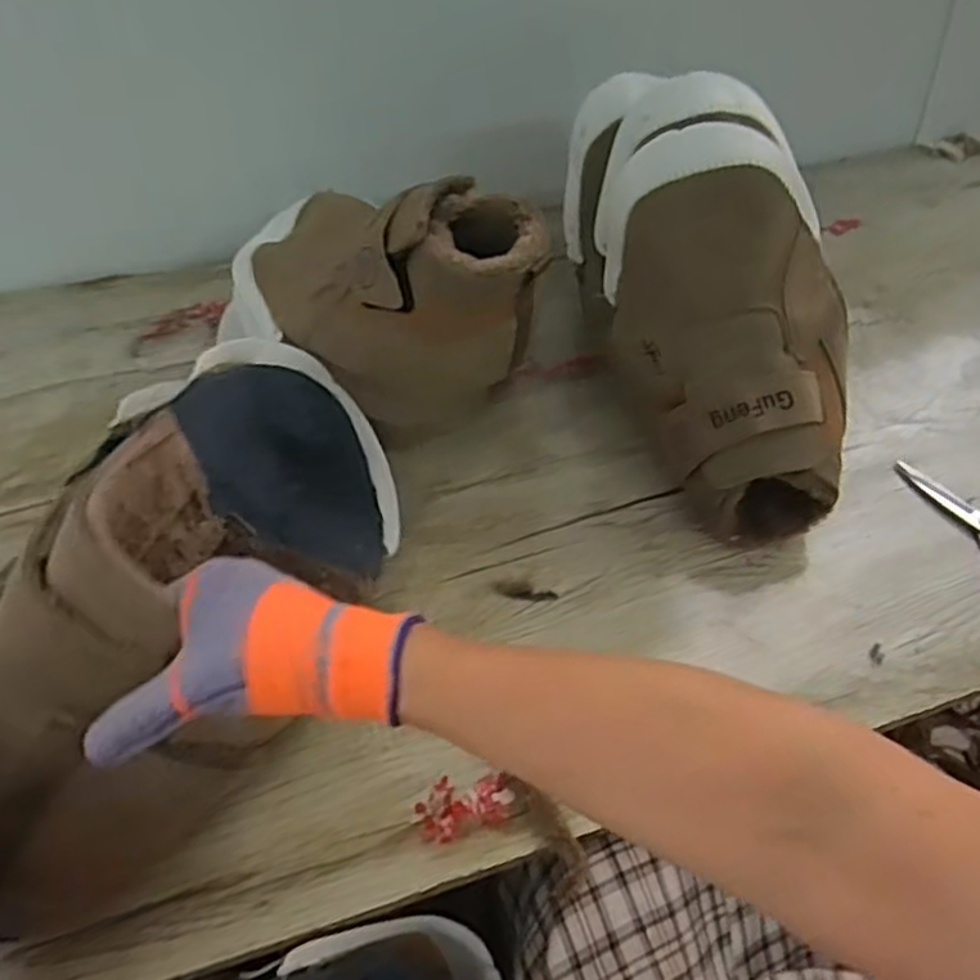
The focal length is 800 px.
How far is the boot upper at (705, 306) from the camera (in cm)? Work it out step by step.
Edges: (635, 72), (778, 540)
Real size ≈ 35.9 cm
Size in the image = sqrt((778 - 635)^2 + (540 - 72)^2) = 489 px
Depth = focal length * real size / size in the image = 800 * 35.9 / 489 = 58.7 cm
